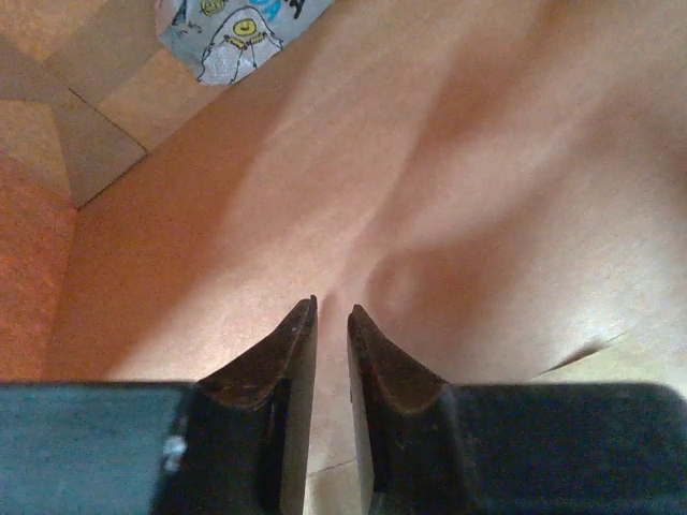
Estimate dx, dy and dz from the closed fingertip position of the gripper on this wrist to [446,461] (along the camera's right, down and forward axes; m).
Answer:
(0.010, -0.003, -0.117)

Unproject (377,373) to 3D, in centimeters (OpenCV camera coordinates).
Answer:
(0.8, 2.3, 8.4)

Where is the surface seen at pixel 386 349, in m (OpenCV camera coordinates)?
(0.012, 0.021, 0.100)

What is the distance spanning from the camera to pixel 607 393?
0.034 meters

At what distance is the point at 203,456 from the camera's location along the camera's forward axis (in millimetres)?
39

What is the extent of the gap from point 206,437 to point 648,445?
37mm

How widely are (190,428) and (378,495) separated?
45 mm

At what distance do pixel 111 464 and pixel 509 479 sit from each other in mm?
28

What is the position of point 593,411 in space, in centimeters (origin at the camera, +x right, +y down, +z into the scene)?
(2.0, 1.2, 3.2)

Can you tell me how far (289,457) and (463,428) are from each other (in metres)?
0.052

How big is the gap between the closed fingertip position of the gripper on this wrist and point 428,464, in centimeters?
11.2

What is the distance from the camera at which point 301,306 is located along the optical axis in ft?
0.457

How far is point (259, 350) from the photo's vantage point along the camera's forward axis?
9.9 cm

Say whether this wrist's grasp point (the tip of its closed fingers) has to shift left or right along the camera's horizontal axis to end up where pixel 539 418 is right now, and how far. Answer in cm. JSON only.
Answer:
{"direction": "right", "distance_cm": 1.7}

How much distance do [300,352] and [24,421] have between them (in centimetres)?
6.9

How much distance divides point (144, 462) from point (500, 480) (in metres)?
0.025

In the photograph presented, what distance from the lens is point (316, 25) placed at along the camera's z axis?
0.767 feet

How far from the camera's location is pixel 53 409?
0.033 metres

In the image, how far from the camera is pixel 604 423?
0.104 ft

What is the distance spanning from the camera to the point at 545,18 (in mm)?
179

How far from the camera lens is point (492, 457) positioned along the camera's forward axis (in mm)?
30
